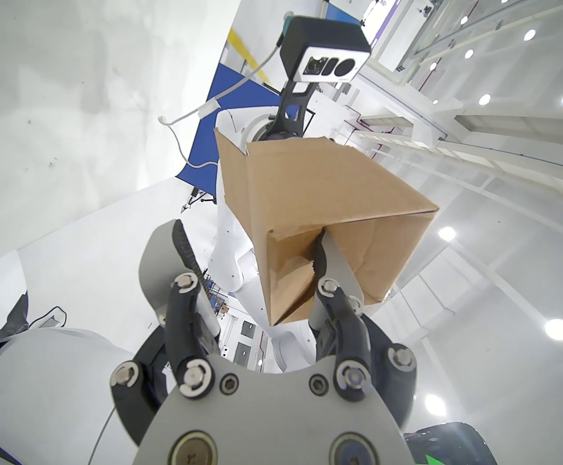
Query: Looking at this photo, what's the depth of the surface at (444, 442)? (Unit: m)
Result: Its depth is about 0.362 m.
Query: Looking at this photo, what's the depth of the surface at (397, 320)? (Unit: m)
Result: Its depth is about 5.110 m.
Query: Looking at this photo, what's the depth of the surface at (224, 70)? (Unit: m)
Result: Its depth is about 0.927 m.
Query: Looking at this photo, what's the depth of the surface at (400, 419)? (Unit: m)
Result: Its depth is about 0.055 m.
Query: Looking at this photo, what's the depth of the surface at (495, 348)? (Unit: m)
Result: Its depth is about 3.189 m.
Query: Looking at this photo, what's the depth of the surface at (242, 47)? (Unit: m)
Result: Its depth is about 2.115 m.
